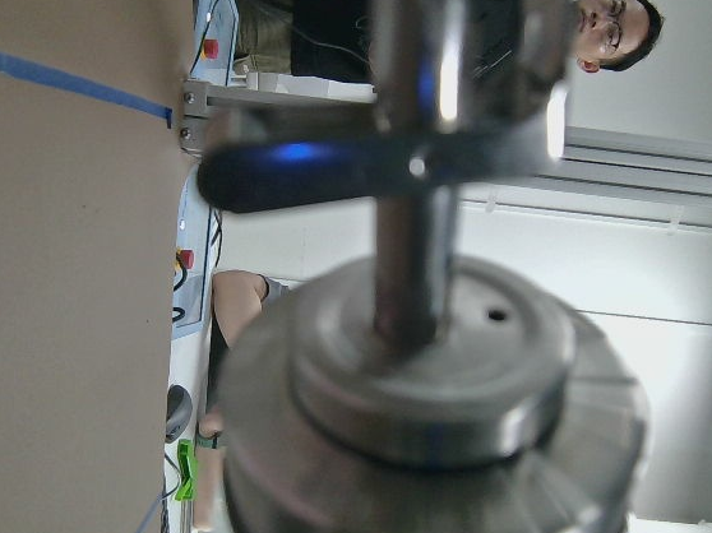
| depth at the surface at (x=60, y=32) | 32 cm |
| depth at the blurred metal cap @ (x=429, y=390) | 11 cm |
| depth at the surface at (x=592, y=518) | 11 cm |
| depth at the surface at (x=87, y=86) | 36 cm |
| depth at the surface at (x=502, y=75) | 13 cm |
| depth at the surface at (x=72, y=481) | 40 cm |
